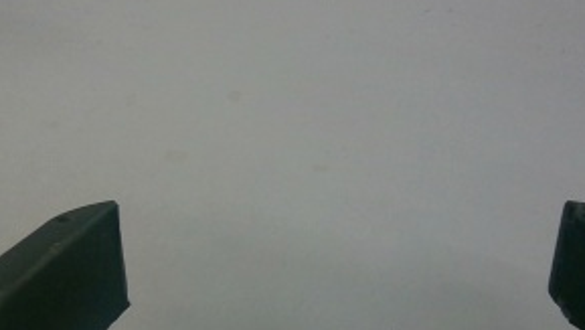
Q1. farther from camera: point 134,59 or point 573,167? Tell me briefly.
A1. Probably point 134,59.

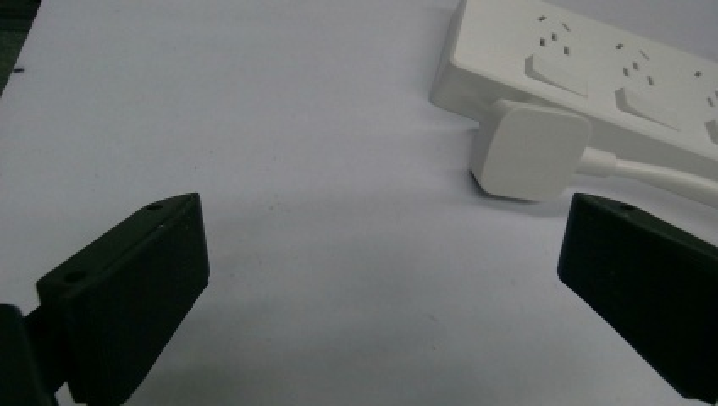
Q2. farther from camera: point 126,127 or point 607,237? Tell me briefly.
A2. Probably point 126,127.

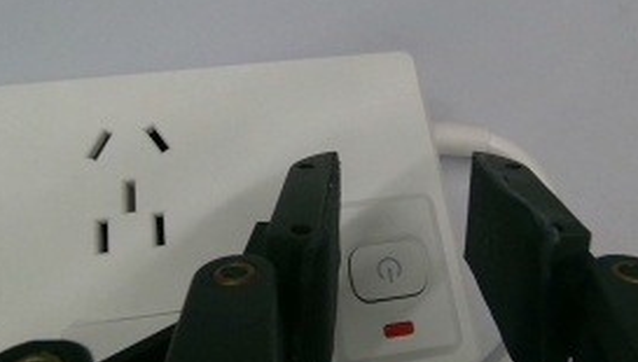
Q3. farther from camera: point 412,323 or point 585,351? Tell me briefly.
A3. Probably point 412,323.

